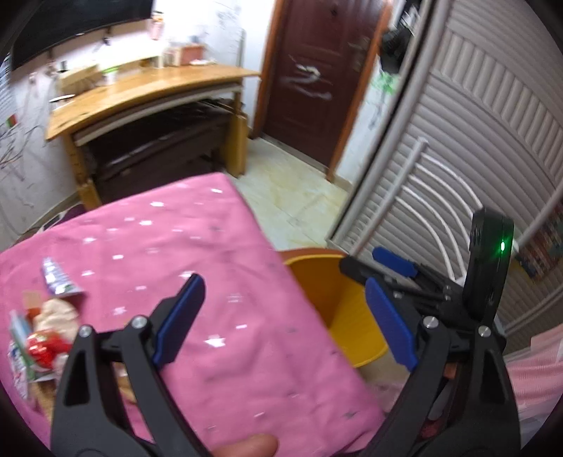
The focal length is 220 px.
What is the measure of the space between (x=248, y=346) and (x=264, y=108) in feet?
6.388

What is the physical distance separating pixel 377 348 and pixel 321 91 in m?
1.600

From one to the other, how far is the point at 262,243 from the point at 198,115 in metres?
1.130

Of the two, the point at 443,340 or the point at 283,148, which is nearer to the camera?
the point at 443,340

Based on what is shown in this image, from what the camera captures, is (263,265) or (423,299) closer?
(423,299)

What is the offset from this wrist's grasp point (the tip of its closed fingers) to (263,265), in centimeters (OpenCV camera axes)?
(-2.4, 1.3, 10.5)

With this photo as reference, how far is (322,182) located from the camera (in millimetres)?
1668

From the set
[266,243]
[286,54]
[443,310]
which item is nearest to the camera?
[443,310]

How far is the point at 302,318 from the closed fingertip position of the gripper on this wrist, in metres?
0.096

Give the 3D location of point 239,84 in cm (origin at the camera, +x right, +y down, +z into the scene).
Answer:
(-25.6, -77.0, 102.5)

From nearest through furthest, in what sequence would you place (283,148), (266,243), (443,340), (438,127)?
(443,340) < (266,243) < (438,127) < (283,148)

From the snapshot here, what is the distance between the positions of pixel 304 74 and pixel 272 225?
1165 millimetres

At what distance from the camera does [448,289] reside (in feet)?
0.450

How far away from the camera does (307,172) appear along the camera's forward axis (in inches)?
67.63

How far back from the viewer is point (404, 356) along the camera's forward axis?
2.44 inches

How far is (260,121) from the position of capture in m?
1.843

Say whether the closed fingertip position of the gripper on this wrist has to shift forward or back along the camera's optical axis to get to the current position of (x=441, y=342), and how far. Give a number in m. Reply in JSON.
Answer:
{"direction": "back", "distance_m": 0.076}

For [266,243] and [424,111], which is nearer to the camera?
[266,243]

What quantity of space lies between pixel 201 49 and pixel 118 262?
1.543m

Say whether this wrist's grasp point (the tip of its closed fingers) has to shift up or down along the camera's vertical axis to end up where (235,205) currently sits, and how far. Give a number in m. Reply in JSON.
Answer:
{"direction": "up", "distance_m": 0.057}

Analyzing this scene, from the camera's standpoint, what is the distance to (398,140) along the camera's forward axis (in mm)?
672

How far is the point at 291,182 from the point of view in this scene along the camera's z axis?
1588 mm

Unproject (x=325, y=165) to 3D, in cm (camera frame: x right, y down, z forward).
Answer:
(33.1, -45.7, 171.4)

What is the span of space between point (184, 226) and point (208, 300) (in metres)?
0.101

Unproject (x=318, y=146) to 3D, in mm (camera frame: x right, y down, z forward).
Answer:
(267, -608, 1659)

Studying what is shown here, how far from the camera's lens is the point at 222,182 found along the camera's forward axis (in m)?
0.310

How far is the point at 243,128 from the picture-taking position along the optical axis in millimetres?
1244
